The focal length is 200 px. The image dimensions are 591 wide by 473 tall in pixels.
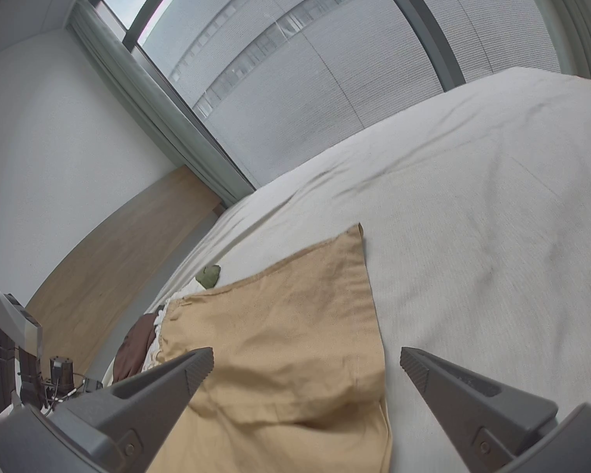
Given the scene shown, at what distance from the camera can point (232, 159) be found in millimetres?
1360

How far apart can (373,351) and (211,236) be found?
1043 mm

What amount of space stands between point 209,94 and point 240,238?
1117 mm

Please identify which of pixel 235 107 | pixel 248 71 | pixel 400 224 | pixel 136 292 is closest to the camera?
pixel 400 224

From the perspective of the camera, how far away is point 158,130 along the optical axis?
115.2 cm

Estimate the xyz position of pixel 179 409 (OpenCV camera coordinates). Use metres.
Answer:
(-0.046, 0.065, 0.055)

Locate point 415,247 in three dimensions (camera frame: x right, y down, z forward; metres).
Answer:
(0.133, 0.010, 0.202)

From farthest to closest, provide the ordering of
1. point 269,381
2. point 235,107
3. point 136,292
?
point 235,107 > point 136,292 > point 269,381

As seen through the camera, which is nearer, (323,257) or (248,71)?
(323,257)

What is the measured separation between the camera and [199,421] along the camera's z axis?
189 millimetres

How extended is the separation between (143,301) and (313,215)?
0.98 metres

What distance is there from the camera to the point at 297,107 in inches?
41.23

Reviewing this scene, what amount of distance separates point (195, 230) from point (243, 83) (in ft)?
3.22

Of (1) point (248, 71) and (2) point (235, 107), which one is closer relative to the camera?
(1) point (248, 71)

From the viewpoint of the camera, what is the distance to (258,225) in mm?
629

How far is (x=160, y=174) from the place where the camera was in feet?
4.03

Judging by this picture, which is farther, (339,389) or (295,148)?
(295,148)

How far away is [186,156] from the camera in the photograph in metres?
1.23

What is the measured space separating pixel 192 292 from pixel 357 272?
430mm

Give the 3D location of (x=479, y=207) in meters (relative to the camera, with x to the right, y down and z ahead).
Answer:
(0.208, -0.037, 0.177)

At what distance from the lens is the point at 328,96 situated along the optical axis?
964mm

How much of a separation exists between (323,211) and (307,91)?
930 mm

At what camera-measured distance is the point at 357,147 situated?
0.67 metres
